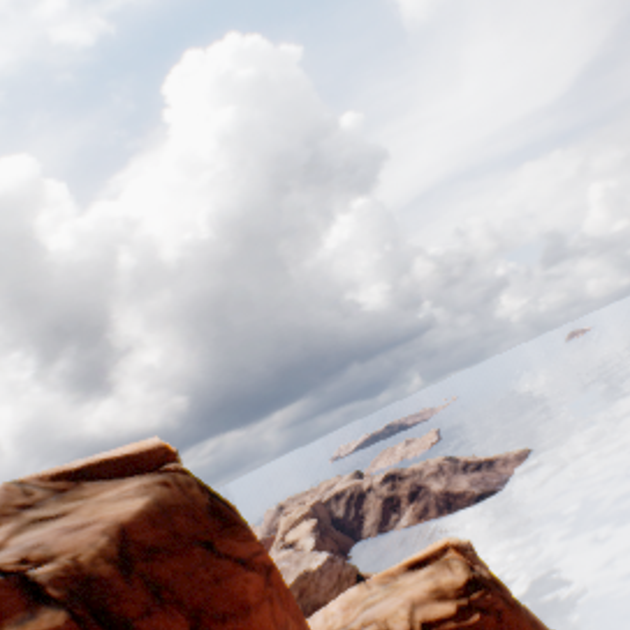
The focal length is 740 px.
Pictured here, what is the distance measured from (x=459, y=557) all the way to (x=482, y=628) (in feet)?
17.8

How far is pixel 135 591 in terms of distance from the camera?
35.9 feet

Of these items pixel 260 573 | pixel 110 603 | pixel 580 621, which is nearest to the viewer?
pixel 110 603

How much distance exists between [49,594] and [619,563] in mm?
73331

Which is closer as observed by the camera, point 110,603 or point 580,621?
point 110,603

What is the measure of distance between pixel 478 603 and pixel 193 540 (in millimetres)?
18381

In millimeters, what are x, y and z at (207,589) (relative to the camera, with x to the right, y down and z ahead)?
(-1604, 4283, 11759)

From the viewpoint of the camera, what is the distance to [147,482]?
14.2 metres

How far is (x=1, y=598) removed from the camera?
32.0ft

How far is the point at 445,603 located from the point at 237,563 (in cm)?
1789

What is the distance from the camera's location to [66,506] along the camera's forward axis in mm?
13099

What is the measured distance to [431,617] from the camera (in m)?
27.1

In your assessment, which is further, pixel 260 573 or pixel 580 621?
pixel 580 621

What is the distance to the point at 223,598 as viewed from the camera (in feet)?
38.4

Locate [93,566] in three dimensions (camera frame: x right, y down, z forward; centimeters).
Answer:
(-314, 367, 1112)

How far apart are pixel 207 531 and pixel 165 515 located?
776 mm

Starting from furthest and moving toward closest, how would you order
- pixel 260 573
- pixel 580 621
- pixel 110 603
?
pixel 580 621, pixel 260 573, pixel 110 603

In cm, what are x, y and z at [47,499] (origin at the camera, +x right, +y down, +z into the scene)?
(-453, 321, 1328)

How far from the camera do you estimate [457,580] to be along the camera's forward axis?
29.3m

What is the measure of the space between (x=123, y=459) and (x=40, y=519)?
8.64ft

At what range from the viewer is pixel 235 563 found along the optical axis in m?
12.6

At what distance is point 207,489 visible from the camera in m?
14.6
